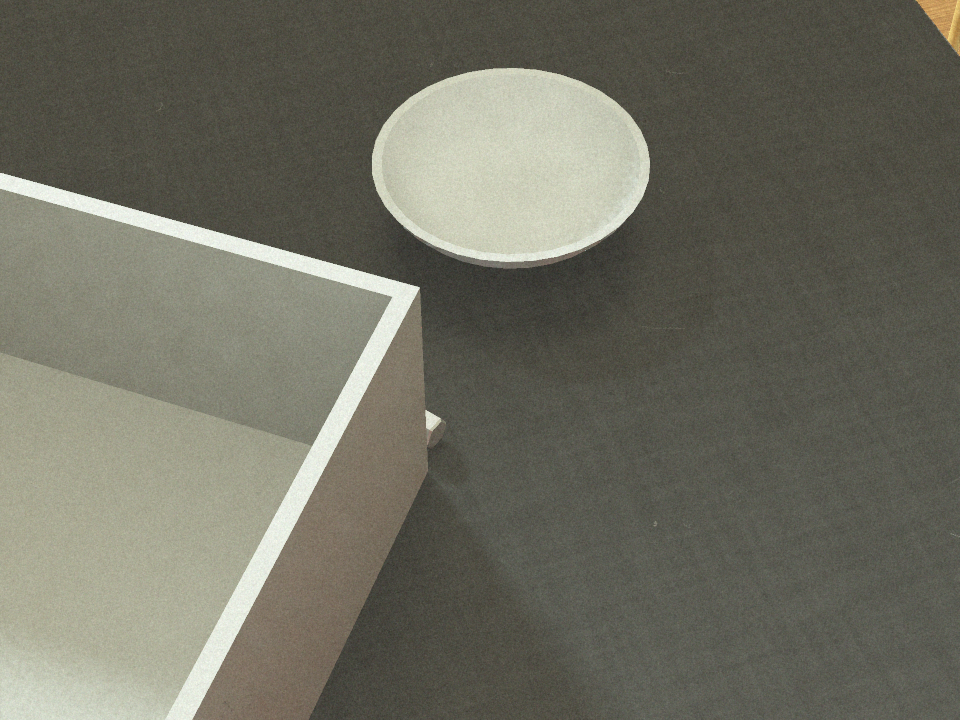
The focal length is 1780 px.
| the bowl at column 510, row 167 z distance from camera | 56.0 centimeters |
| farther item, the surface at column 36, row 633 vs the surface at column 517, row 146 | The surface at column 517, row 146 |
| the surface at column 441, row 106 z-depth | 56.2 centimeters |
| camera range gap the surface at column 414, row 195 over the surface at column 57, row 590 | 8.6 centimeters |
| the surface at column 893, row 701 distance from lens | 44.3 centimeters |
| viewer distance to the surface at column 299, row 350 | 46.0 centimeters |
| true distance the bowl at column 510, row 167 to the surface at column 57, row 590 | 19.6 centimeters |
